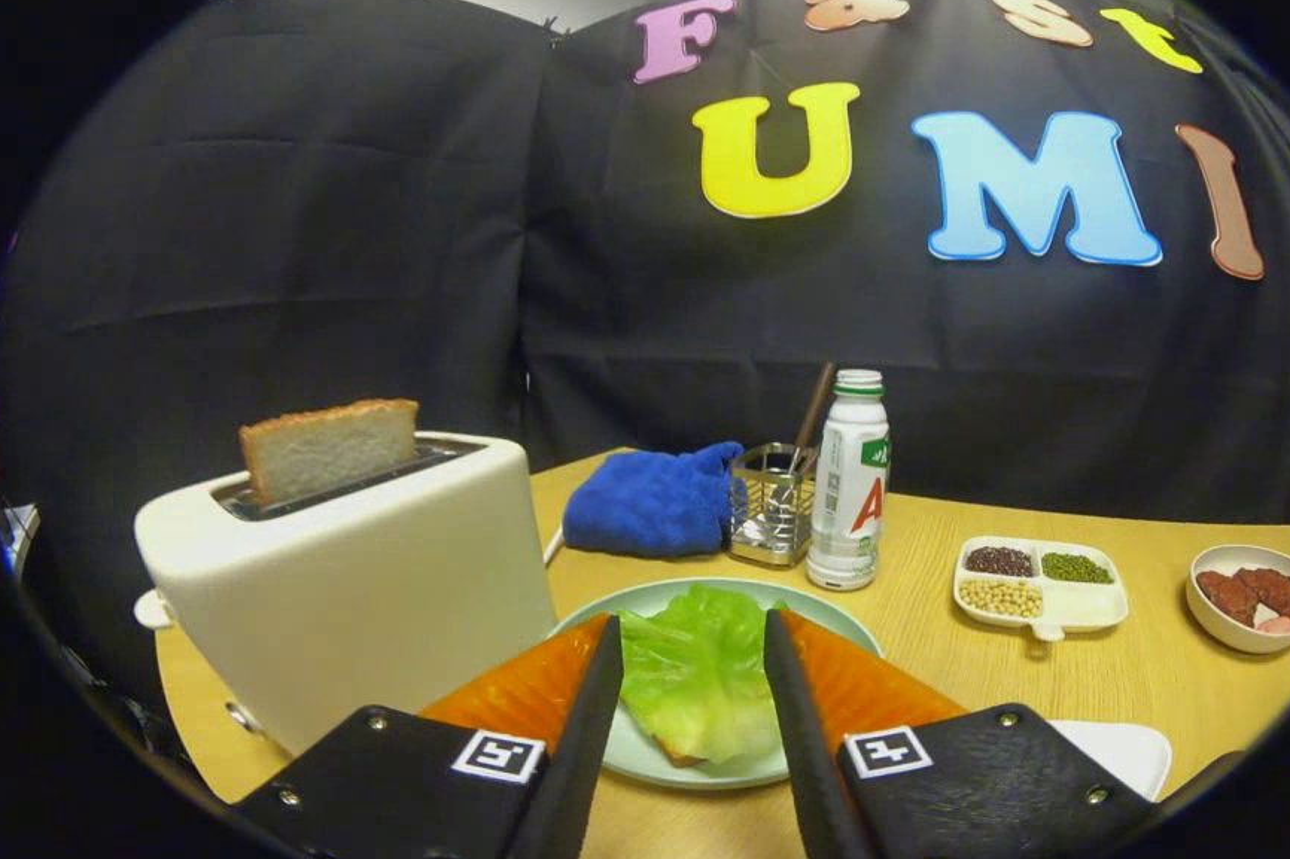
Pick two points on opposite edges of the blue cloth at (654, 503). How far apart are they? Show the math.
Actual size ≈ 16.5 cm
Edges: (565, 513), (728, 496)
Size in pixels = √((728 − 565)² + (513 − 496)²) = 164 px
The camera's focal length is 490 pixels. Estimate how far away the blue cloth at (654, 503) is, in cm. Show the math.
Depth = focal length × actual size / size in pixels = 490 × 16.5 / 164 = 49.3 cm
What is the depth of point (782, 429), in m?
0.779
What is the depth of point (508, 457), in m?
0.249
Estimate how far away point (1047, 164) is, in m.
0.464
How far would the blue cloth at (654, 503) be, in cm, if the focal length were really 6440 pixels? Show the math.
Depth = focal length × actual size / size in pixels = 6440 × 16.5 / 164 = 647.9 cm
